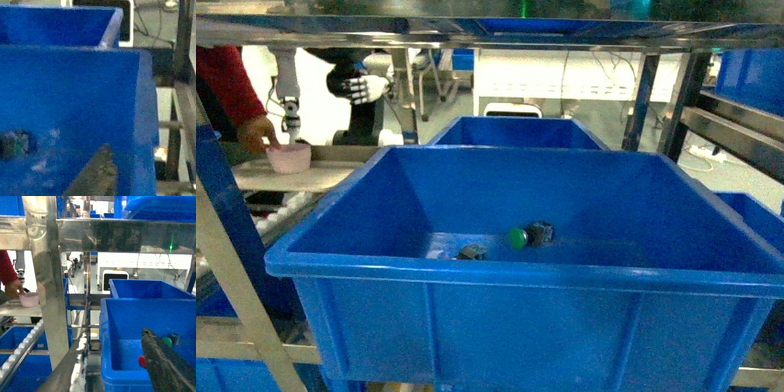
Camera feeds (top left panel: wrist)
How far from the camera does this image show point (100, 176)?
89 mm

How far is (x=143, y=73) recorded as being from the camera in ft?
1.673

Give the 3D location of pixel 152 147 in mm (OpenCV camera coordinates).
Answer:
(46, 42, 343)

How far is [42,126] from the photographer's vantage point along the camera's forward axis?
650 millimetres

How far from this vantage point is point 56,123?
0.645 m

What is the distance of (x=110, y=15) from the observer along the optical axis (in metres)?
1.015

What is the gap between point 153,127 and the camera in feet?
1.247

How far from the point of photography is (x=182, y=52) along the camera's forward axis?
995mm

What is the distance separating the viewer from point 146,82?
480 mm

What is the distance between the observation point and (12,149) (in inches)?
24.91
